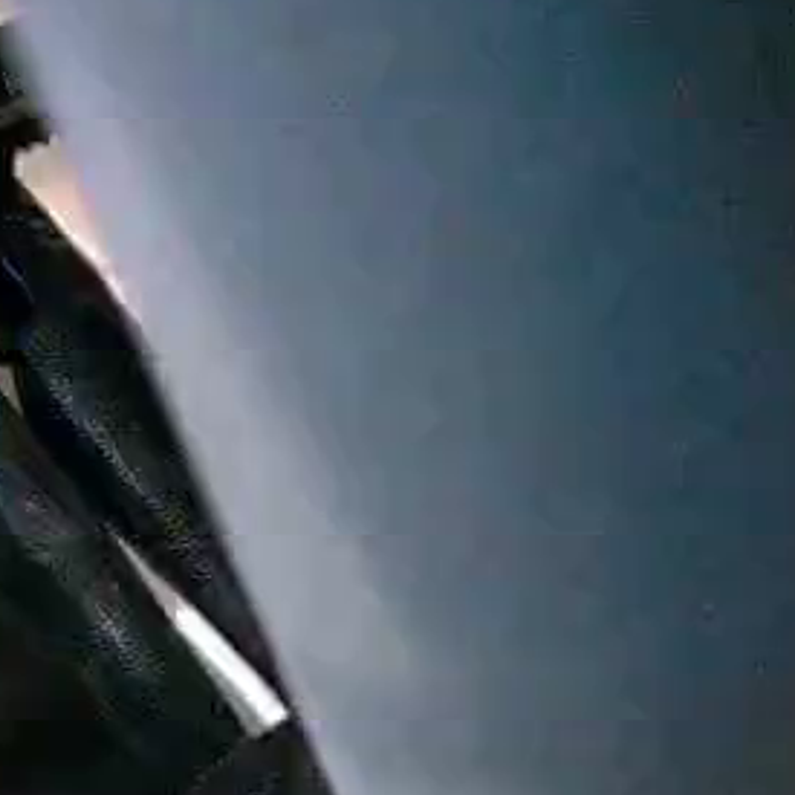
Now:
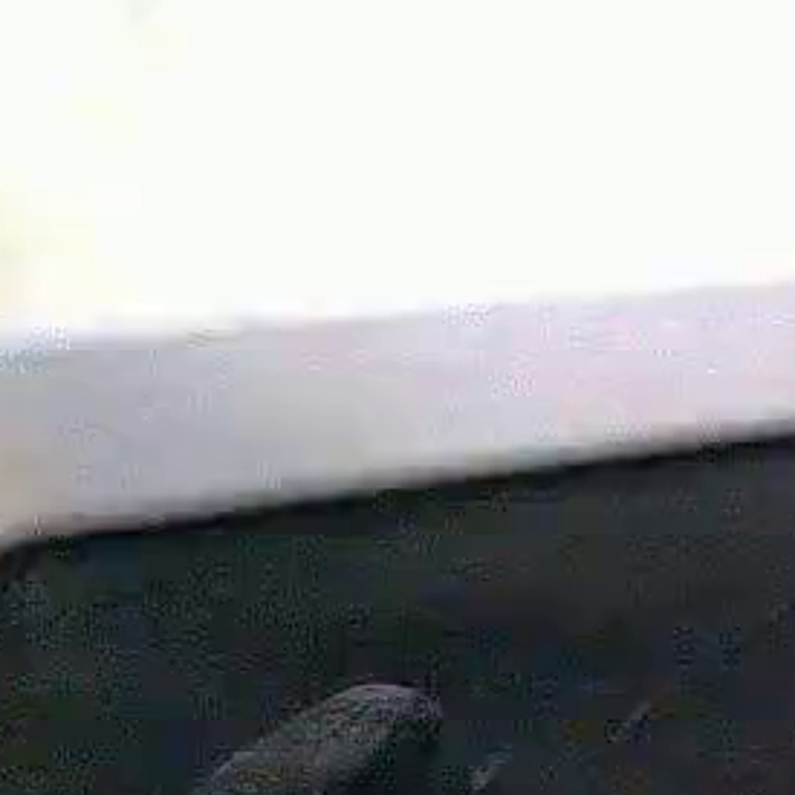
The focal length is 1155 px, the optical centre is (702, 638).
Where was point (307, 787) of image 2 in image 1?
on the gripper
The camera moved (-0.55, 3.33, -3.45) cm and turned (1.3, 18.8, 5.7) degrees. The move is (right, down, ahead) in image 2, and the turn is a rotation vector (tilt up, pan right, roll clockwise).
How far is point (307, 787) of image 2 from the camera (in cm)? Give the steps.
Same point in image 1: it moves with the camera, so can't triangulate
Estimated depth: about 8.1 cm
